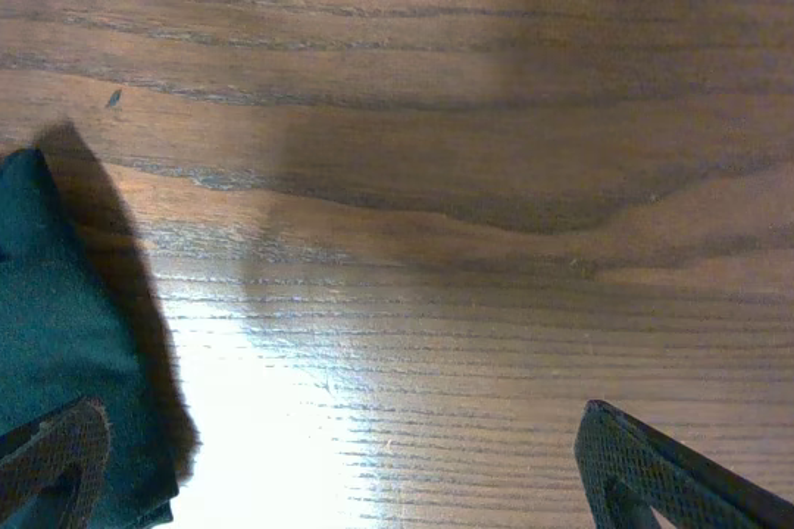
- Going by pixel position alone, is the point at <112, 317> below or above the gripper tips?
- Above
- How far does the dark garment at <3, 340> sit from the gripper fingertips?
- About 11.6 cm
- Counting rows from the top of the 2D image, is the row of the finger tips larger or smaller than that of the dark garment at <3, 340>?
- Larger
